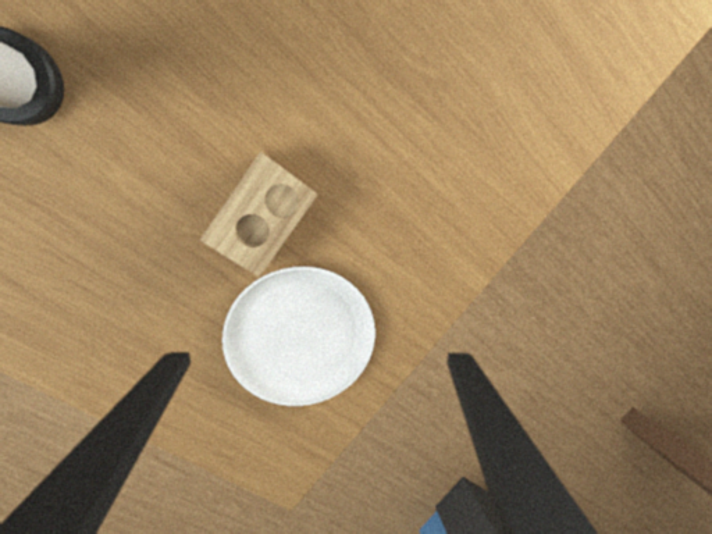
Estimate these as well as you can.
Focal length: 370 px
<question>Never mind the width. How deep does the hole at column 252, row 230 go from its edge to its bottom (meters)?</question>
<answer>0.014 m</answer>
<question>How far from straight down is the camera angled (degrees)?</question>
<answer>18°</answer>
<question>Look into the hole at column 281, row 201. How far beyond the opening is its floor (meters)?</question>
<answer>0.006 m</answer>
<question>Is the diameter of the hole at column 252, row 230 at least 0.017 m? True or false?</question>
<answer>true</answer>
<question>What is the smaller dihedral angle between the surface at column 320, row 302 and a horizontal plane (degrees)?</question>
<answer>0°</answer>
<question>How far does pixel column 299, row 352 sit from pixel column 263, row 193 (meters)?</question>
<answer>0.231 m</answer>
